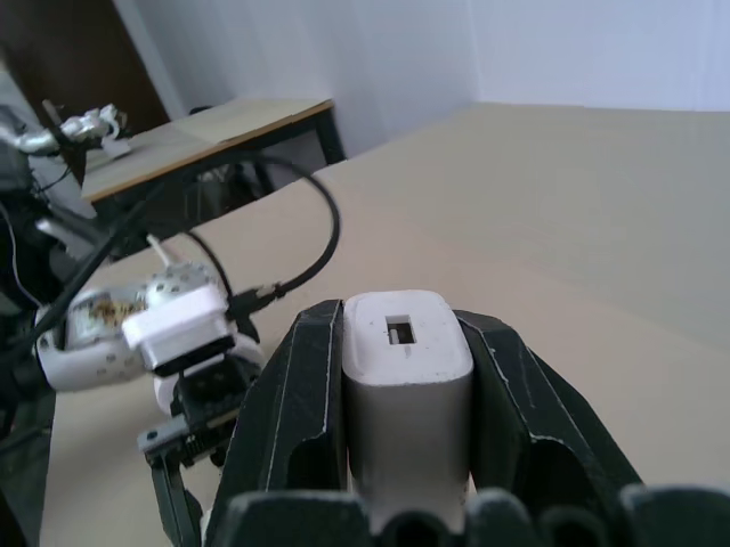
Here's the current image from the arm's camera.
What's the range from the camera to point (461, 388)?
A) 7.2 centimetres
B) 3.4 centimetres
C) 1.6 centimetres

A) 7.2 centimetres

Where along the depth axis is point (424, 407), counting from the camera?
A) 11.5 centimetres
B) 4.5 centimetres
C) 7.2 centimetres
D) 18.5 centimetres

C) 7.2 centimetres

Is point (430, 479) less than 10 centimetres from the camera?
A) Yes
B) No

A) Yes

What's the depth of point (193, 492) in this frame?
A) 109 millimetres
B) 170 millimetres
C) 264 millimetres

C) 264 millimetres

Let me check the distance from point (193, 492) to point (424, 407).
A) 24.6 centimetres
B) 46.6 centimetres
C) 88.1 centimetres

A) 24.6 centimetres

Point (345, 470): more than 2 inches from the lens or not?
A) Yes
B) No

A) Yes

